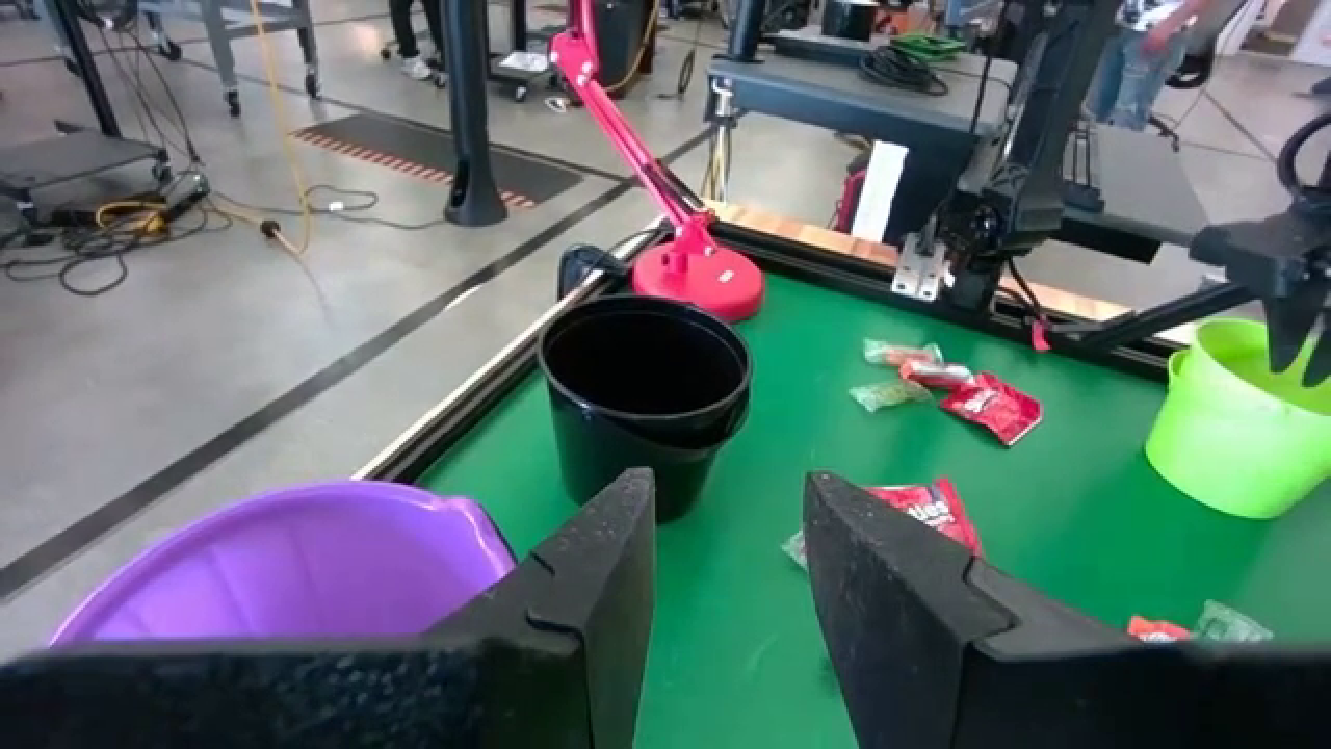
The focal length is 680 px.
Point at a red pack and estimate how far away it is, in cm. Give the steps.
Position in the image: (986, 402)
Edge pixels: (961, 387), (1031, 427)
Span in pixels = sqrt((1031 - 961)^2 + (427 - 387)^2) = 81 px
Actual span: about 7.1 cm
Depth = focal length * actual span / span in pixels = 680 * 7.1 / 81 = 59.6 cm
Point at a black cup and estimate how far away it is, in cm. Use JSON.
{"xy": [645, 363], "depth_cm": 53.9}
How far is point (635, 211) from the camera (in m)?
3.021
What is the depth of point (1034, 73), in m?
0.633
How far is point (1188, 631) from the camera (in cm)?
43.4
